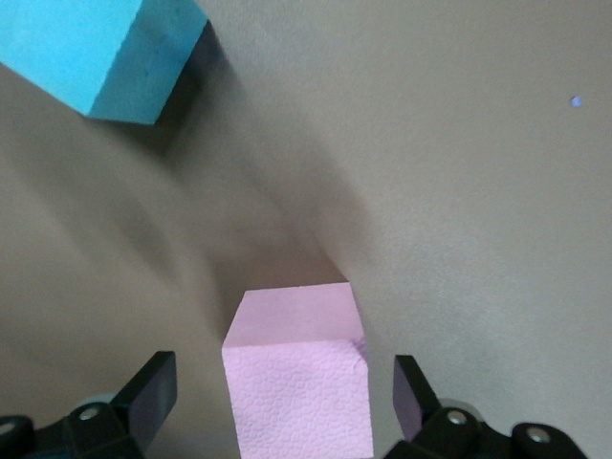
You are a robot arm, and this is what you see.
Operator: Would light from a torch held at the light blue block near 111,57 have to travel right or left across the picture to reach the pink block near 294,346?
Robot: Right
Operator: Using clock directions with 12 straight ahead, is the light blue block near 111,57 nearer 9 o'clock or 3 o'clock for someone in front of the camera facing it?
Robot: 3 o'clock
